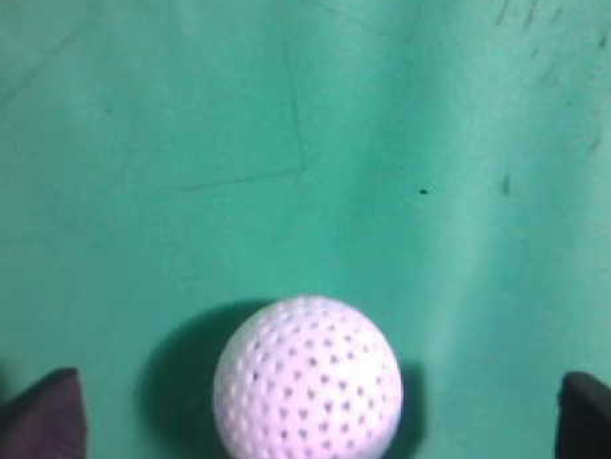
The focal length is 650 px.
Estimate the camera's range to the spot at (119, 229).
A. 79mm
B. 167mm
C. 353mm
B. 167mm
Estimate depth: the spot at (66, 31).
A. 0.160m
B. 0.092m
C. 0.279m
A. 0.160m
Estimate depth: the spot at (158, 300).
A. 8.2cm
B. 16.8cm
B. 16.8cm
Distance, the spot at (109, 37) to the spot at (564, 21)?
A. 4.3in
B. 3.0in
A. 4.3in
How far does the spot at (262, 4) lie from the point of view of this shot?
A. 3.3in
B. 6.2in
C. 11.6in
B. 6.2in
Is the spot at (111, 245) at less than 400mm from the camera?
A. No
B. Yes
B. Yes
